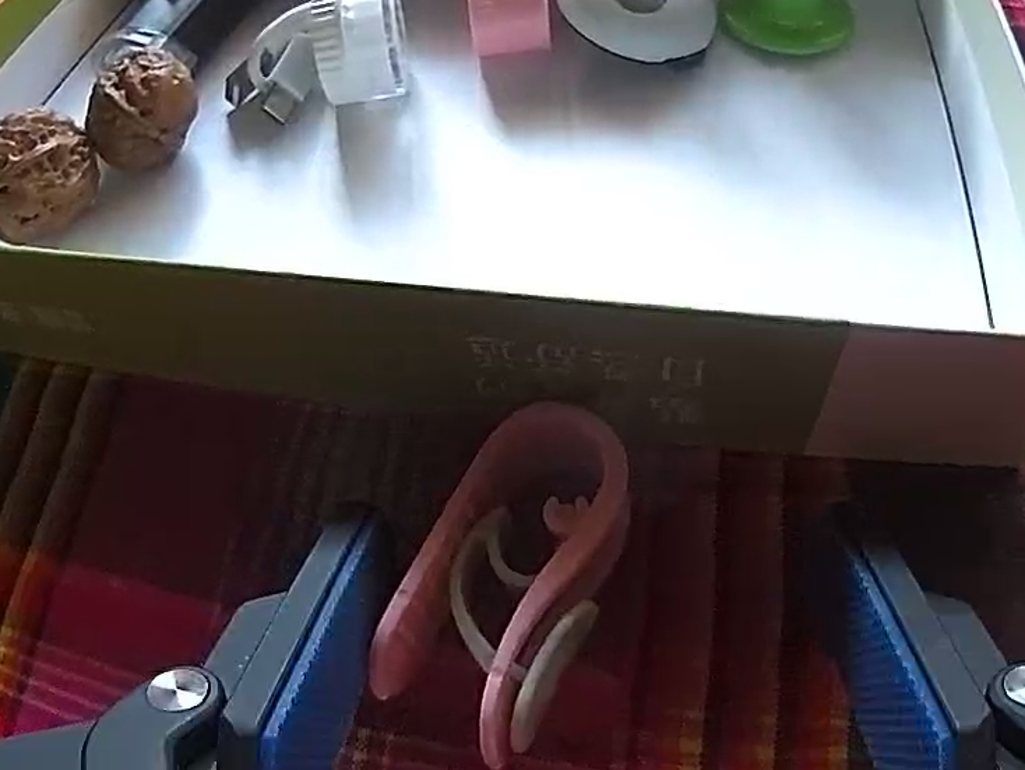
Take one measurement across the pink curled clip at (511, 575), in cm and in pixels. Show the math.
Real size ≈ 2.5 cm
Opposite edges: (429, 533), (593, 617)
Size in pixels = √((593 - 429)² + (617 - 533)²) = 184 px
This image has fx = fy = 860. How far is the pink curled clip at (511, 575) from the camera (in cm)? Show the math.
Depth = focal length × real size / size in pixels = 860 × 2.5 / 184 = 11.7 cm
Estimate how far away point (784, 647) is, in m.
0.115
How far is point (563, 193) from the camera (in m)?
0.171
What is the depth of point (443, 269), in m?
0.161
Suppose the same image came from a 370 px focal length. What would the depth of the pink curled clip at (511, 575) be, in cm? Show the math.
Depth = focal length × real size / size in pixels = 370 × 2.5 / 184 = 5.0 cm
